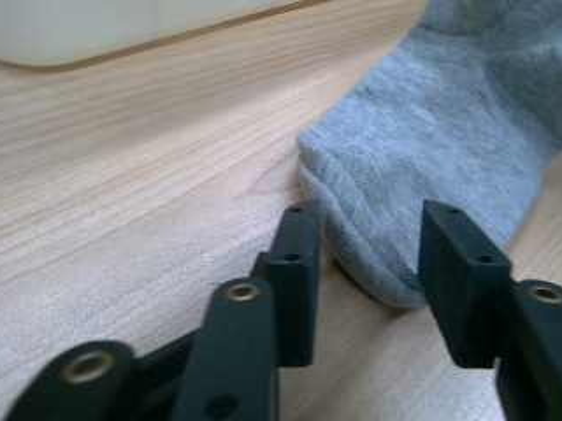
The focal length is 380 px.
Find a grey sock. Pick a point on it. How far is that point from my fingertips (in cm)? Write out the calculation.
Where the fingertips would meet: at (366, 236), depth ≈ 11.4 cm
Grey sock: at (508, 76), depth ≈ 14.7 cm
Ahead = object depth - fingertip depth = 14.7 - 11.4 = 3.3 cm
Right of the fingertips ≈ 5.8 cm
Down from the fingertips ≈ -6.0 cm
Straight-line distance = √(ahead² + right² + down²) = √(3.3² + 5.8² + (-6.0)²) = 9.0 cm
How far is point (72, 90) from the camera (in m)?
0.132
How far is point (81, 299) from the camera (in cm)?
9.8
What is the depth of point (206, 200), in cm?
12.1
